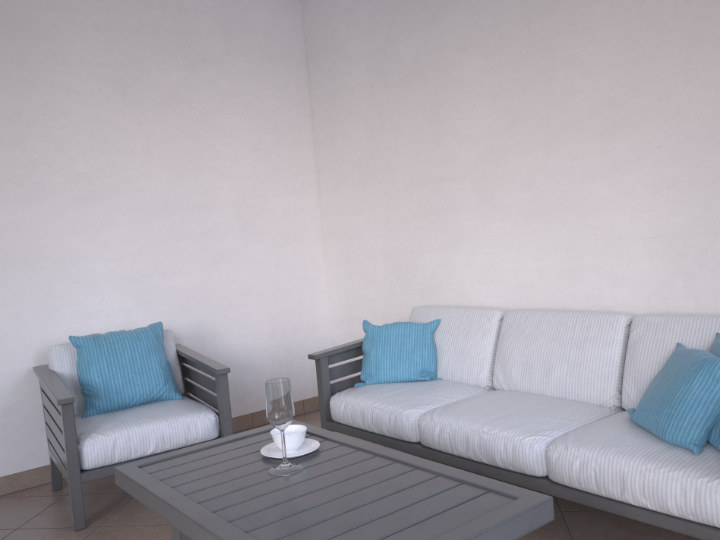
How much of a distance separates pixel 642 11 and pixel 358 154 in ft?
6.54

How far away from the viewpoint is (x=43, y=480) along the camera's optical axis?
365 centimetres

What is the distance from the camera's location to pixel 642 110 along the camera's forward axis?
9.32ft

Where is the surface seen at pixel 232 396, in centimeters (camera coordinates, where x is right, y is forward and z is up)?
(-82, 434, -81)

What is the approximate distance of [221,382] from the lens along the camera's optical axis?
333cm

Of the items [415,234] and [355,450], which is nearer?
[355,450]

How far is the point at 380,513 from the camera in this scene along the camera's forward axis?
5.67ft

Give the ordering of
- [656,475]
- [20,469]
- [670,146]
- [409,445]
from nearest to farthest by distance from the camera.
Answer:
[656,475]
[670,146]
[409,445]
[20,469]

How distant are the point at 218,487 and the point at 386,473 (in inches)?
19.9

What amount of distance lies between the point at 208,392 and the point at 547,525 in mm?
1844

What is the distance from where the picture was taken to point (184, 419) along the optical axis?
3257mm

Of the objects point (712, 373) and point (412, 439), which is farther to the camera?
point (412, 439)

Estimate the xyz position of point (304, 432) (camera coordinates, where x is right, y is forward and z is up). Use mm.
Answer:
(-186, 2281, -550)

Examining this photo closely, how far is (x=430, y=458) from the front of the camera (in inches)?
114

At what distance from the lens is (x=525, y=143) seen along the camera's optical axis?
333cm

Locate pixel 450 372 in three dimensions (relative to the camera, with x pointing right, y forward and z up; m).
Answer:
(0.46, 3.45, -0.52)

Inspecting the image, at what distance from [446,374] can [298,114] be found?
7.26ft

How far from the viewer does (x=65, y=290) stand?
373 cm

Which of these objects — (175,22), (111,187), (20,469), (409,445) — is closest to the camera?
(409,445)

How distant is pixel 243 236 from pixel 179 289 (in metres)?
0.56

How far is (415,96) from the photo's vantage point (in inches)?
154

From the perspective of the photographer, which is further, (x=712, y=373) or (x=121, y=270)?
(x=121, y=270)

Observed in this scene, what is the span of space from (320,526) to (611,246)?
196 centimetres
